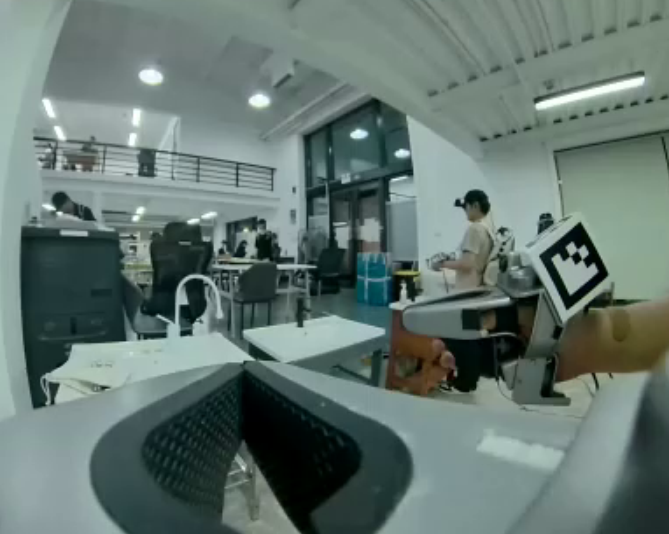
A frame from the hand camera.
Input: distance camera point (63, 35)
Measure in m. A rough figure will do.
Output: 1.9
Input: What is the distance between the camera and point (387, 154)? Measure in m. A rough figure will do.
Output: 5.6
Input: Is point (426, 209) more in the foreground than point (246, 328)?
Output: No
